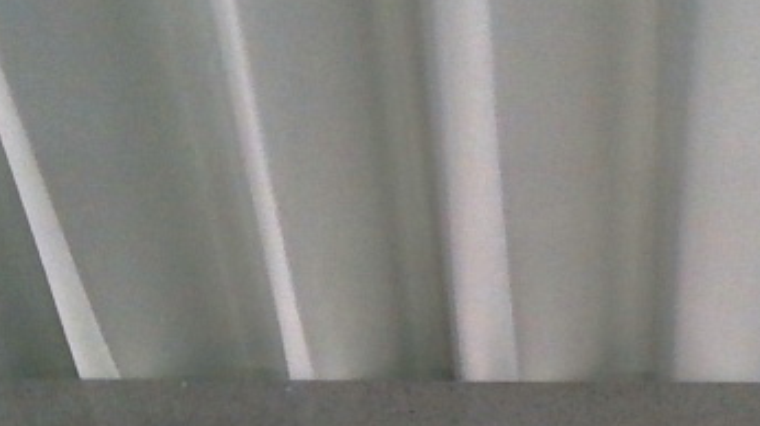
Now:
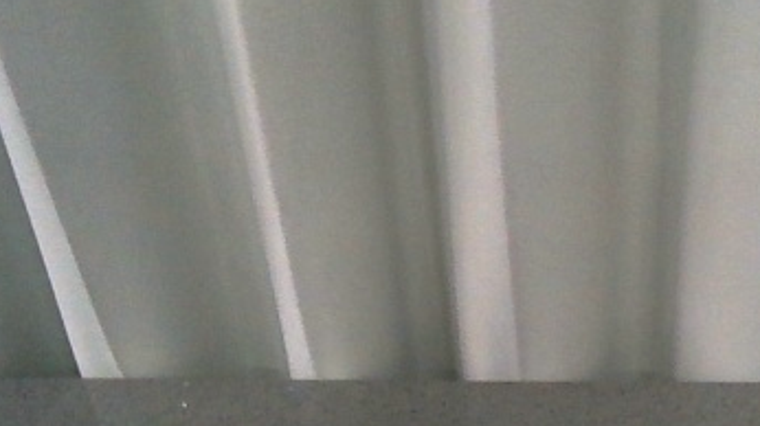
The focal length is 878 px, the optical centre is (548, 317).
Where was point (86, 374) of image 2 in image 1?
[85, 375]
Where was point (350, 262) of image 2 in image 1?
[348, 263]
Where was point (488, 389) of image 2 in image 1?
[486, 390]
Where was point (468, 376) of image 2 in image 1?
[466, 377]
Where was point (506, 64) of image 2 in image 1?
[503, 65]
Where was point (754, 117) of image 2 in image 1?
[752, 117]
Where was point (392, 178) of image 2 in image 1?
[390, 179]
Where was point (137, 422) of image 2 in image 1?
[135, 423]
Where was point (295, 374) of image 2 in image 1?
[293, 374]
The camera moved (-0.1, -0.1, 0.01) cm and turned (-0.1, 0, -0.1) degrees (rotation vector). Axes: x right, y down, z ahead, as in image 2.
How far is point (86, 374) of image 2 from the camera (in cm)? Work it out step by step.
Match in image 1: (85, 375)
Lens distortion: small
Without the rotation = (85, 375) rotated by (0.1, 0, 0.1) degrees = (85, 373)
Parallax in x = 85 - 86 = -1 px, too small to triangulate
Depth: about 66.7 cm
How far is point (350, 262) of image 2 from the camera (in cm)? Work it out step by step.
Match in image 1: (348, 263)
Lens distortion: small
Without the rotation = (348, 263) rotated by (0.1, 0, 0.1) degrees = (348, 261)
Parallax in x = 348 - 350 = -2 px, too small to triangulate
Depth: about 62.4 cm
